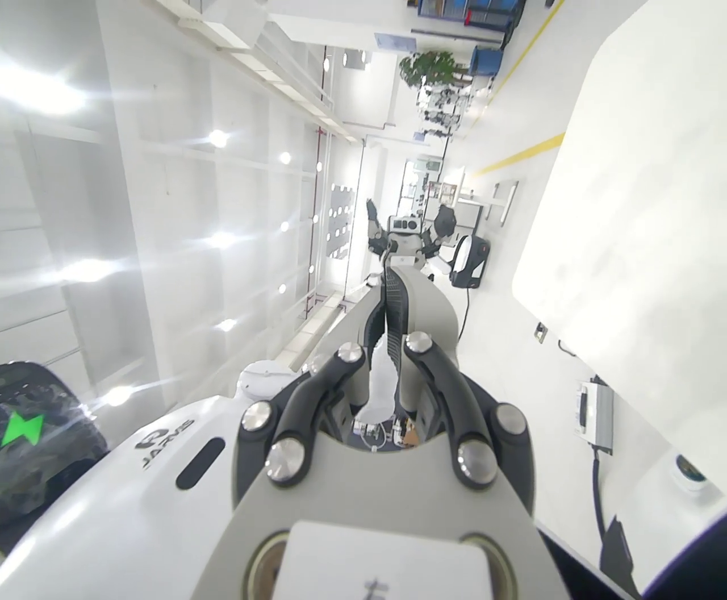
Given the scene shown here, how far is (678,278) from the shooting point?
11.64 inches

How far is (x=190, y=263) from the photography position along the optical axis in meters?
4.478

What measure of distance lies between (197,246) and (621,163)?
5621mm

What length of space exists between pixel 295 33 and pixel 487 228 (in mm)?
4859

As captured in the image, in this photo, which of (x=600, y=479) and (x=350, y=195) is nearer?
(x=600, y=479)

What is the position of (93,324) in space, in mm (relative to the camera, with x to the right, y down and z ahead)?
(-4089, 618, 3544)

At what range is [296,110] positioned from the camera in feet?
20.722

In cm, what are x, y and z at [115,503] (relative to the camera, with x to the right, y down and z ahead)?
(-30.6, 25.3, 28.4)

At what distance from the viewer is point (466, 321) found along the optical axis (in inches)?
140.32

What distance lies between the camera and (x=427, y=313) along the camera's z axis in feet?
0.327

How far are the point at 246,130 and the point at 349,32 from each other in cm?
266.2

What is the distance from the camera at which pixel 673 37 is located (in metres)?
0.358

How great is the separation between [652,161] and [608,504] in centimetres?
134.9

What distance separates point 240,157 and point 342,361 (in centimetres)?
635.4

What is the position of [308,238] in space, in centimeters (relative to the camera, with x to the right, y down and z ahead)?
(-233.2, -126.7, 769.8)

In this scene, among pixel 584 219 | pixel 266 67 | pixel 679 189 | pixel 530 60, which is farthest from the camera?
pixel 266 67

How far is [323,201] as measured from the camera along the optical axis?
777.9 cm

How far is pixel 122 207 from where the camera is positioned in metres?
3.601

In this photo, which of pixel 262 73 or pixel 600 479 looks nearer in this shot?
pixel 600 479

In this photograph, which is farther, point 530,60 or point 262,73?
point 262,73

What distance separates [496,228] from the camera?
3.030 meters

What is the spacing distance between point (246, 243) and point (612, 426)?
6178mm

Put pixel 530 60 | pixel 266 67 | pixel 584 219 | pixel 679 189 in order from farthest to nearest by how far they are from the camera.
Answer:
pixel 266 67 > pixel 530 60 > pixel 584 219 > pixel 679 189
